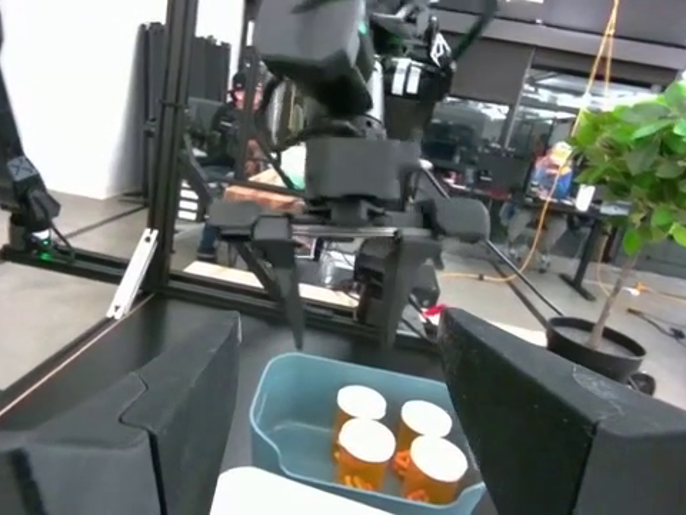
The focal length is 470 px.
Query: i wonder if the white cap at 368,441 is wider than 6 centimetres
Result: no
Query: Distance from the blue bin at 303,378 to the white cap at 368,441?
Result: approx. 11.2 centimetres
Query: Tell me the distance from the viewpoint to the blue bin.
Result: approx. 48.2 centimetres
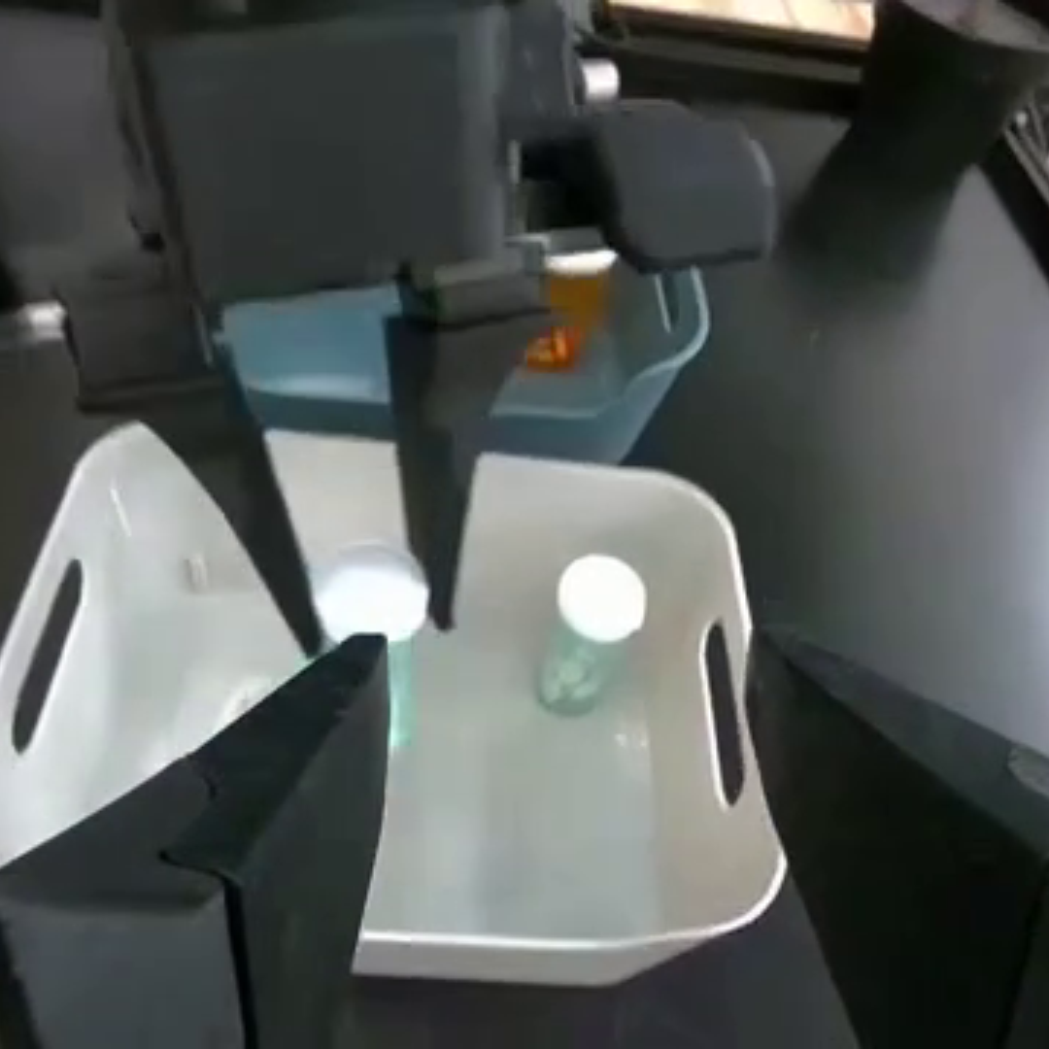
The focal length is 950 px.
Query: Distance from the white bin at 572,861 to the white cap at 598,592?
Result: approx. 8.5 centimetres
Query: Tell me the distance from the viewpoint to the white cap at 598,592.
Result: approx. 28.1 centimetres
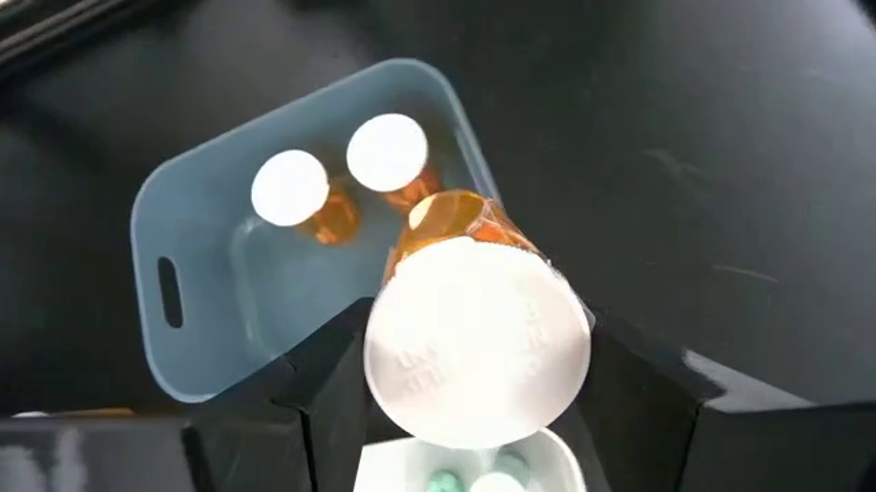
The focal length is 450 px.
Query: Distance from the blue bin at 256,284 to the white cap at 388,149?
Result: approx. 14.9 centimetres
Query: Tell me the distance from the viewpoint to the white cap at 388,149.
Result: approx. 24.4 centimetres
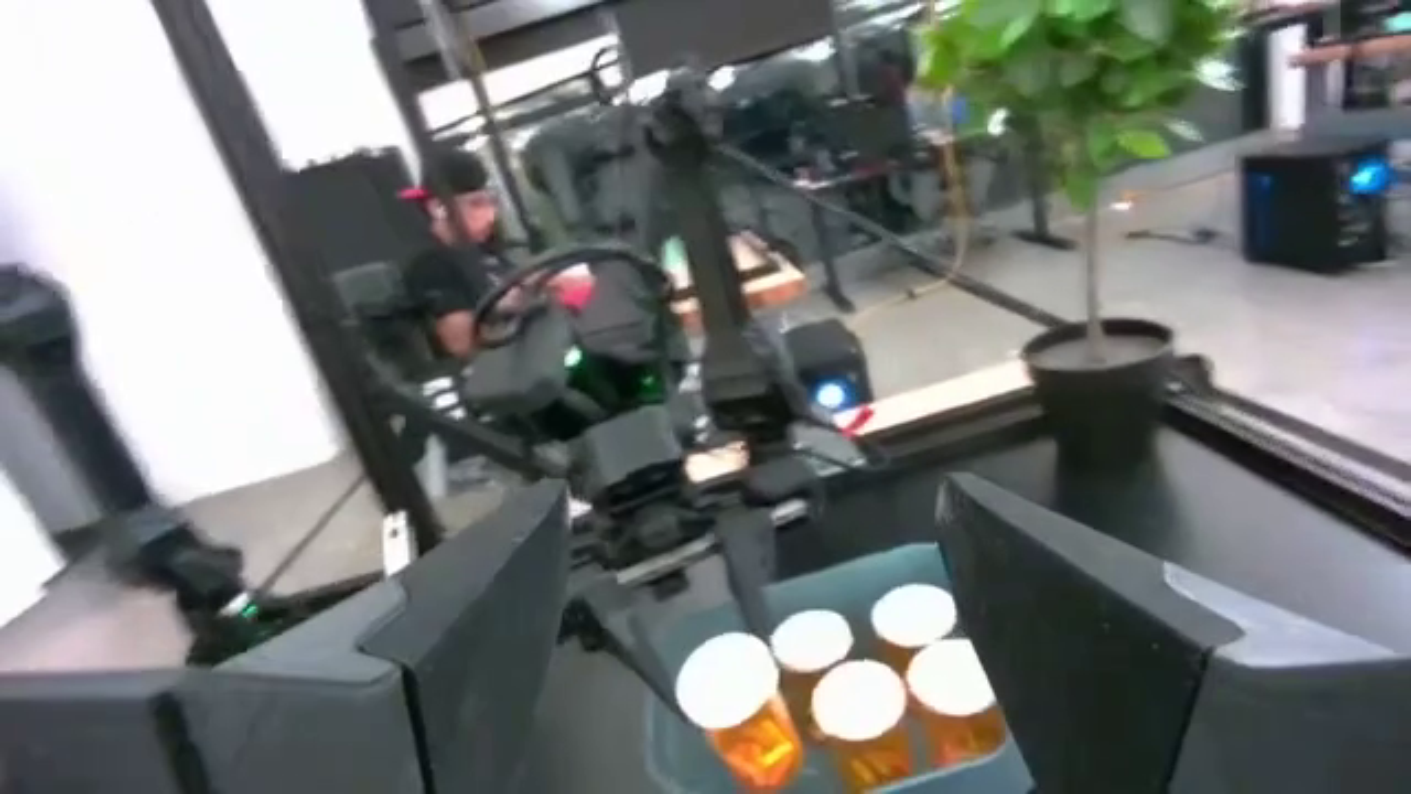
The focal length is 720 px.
Query: Distance from the white cap at 860,693 to the blue bin at 845,587?
Result: approx. 9.0 centimetres
Query: Tell me the distance from the viewpoint to the white cap at 860,693.
Result: approx. 36.8 centimetres
